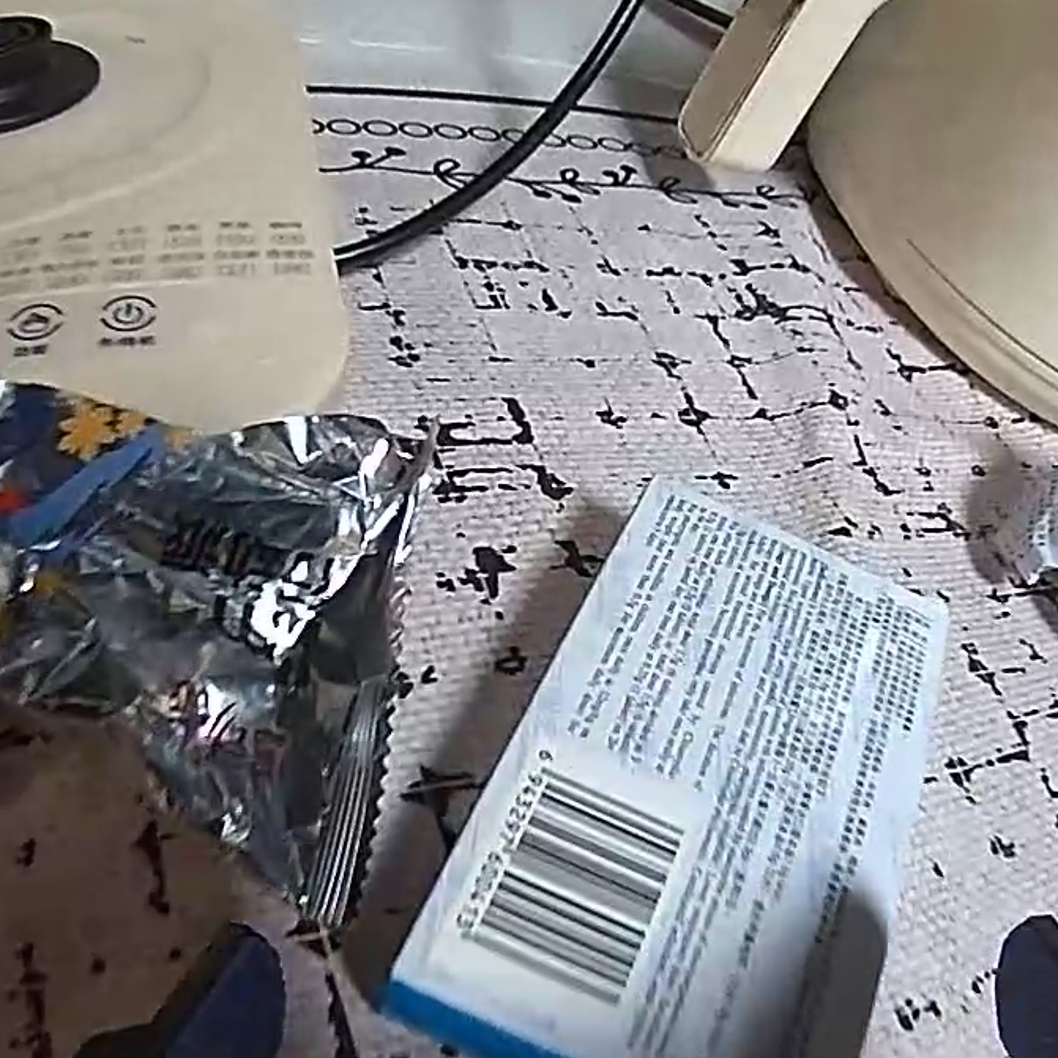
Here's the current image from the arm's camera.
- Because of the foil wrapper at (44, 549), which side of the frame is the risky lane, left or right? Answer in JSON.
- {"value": "left"}
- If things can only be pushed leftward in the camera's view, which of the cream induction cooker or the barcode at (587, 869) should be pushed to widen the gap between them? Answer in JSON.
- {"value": "the cream induction cooker"}
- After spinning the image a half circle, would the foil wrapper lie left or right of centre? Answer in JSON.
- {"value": "right"}
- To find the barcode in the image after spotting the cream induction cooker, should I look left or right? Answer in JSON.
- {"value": "right"}
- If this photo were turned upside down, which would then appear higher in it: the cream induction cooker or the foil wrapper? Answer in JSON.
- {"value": "the foil wrapper"}
